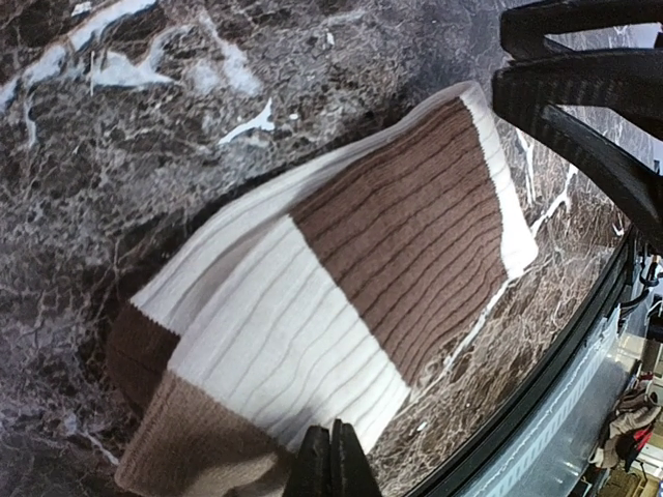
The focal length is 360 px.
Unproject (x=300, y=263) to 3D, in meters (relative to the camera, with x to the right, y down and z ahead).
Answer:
(-0.005, 0.003, 0.088)

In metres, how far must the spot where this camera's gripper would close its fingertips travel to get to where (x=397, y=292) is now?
0.047

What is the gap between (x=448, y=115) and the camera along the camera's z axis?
0.095m

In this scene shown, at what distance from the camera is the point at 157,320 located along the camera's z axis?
0.071 metres

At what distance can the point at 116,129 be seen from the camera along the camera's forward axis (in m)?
0.071

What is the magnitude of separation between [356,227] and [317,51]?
5.3 centimetres

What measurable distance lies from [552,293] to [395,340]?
0.480 ft

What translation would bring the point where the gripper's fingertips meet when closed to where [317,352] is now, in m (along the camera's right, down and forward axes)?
(-0.004, -0.025, 0.000)

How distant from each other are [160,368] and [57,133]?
59mm

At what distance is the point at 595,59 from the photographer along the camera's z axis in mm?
55

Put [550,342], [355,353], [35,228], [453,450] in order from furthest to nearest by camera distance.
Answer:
1. [550,342]
2. [453,450]
3. [355,353]
4. [35,228]

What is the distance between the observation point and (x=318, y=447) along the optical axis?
0.074m

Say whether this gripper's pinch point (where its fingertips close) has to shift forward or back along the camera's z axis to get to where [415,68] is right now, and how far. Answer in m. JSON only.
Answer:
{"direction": "forward", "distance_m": 0.021}

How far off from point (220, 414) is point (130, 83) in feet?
0.261

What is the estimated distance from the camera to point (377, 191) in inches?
3.77

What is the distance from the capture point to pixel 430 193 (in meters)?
0.103

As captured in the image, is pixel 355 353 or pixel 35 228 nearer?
pixel 35 228

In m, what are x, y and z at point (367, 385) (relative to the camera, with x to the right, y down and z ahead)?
(0.014, 0.042, 0.103)

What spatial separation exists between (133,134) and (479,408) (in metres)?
0.195

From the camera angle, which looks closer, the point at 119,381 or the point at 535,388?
the point at 119,381

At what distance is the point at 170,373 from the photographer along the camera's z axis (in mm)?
65

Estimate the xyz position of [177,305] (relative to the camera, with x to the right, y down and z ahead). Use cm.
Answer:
(-3.2, 1.2, 7.3)

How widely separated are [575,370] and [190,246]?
0.314 m

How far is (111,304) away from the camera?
7.6cm

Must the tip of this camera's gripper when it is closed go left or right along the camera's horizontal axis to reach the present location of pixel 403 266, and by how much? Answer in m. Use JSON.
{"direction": "right", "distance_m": 0.022}

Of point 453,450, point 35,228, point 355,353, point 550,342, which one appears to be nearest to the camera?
point 35,228
